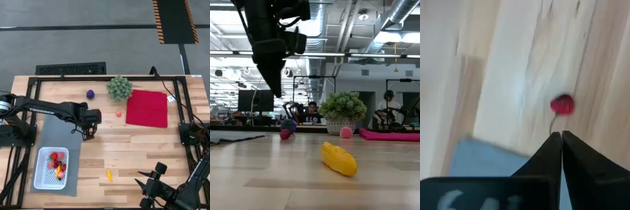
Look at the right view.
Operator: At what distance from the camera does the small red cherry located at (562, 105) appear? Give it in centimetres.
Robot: 19.3 cm from the camera.
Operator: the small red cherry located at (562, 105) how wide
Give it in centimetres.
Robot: Close to 2.5 cm.
